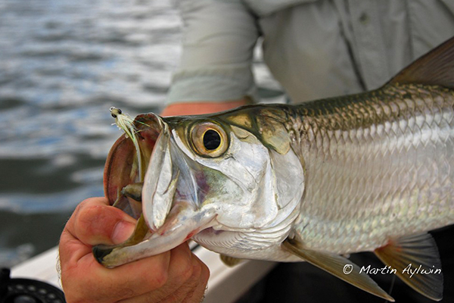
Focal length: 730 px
distance from camera to the white fly lure: 46.1 cm
